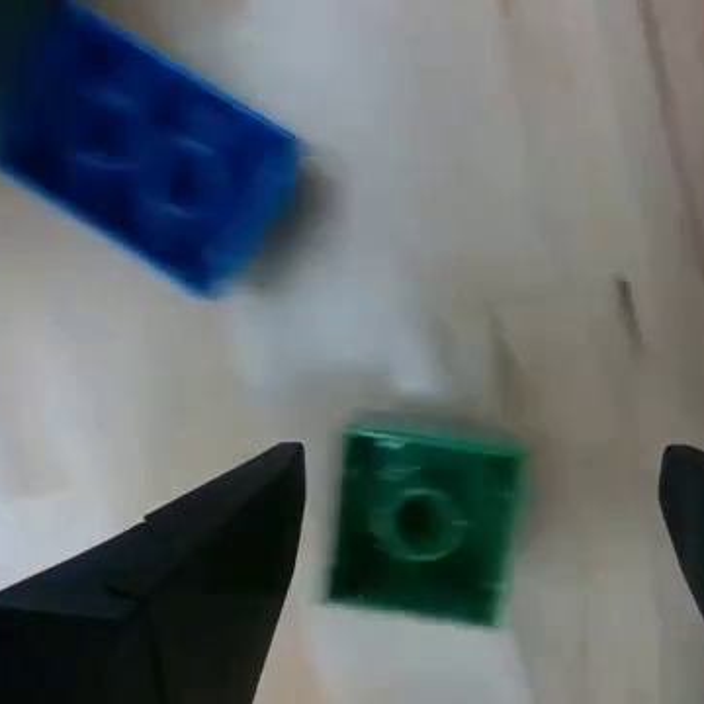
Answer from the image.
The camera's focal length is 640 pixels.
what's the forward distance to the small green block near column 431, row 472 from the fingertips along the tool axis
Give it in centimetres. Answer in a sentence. Measured along the approach axis, the fingertips are short of the small green block near column 431, row 472 by 0.7 cm.
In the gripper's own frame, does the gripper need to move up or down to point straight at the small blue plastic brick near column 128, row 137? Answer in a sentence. For pointing at the small blue plastic brick near column 128, row 137, the required vertical shift in gripper coordinates is up.
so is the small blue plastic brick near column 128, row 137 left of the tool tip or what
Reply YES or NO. YES
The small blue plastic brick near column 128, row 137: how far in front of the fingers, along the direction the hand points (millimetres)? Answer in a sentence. The forward distance from the fingertips along the gripper's pointing direction to the small blue plastic brick near column 128, row 137 is 24 mm.
